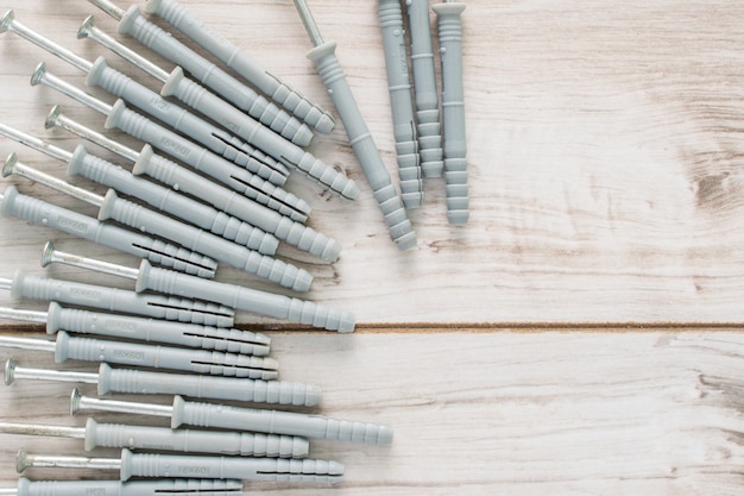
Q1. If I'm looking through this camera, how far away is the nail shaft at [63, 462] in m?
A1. 0.357 m

